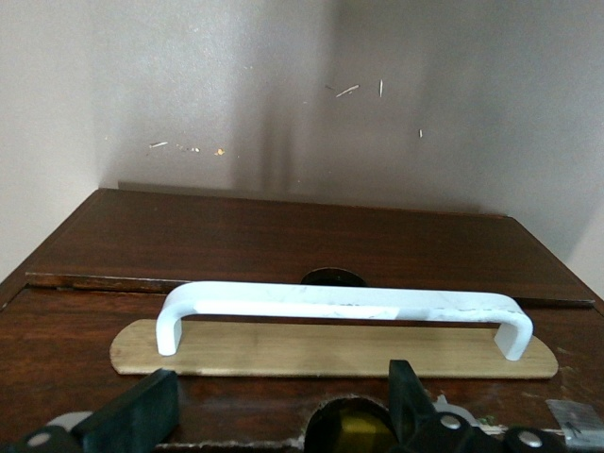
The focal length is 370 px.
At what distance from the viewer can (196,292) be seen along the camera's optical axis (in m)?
0.145

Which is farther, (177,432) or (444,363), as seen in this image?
(444,363)

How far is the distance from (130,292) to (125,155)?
0.126 meters

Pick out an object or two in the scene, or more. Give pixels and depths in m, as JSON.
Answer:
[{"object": "white bar handle", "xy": [340, 303], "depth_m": 0.147}]

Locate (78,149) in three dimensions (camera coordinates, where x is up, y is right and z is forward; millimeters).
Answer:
(59, -166, 266)

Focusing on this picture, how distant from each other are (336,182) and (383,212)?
4.4 cm

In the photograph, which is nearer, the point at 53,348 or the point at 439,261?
the point at 53,348

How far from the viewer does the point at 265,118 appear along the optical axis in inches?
10.32

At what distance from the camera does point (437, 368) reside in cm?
16.1

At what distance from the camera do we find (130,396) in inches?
4.75

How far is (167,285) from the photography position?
0.632 ft

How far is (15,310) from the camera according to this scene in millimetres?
169

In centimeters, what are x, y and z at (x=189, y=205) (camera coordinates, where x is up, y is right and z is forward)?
(1.8, -8.5, 26.7)

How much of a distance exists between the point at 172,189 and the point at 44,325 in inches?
5.65

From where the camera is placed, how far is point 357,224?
269 millimetres

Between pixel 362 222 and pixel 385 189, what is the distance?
0.042 m

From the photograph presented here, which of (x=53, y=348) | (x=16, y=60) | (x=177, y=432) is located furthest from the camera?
(x=16, y=60)

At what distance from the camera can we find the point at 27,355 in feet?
0.492
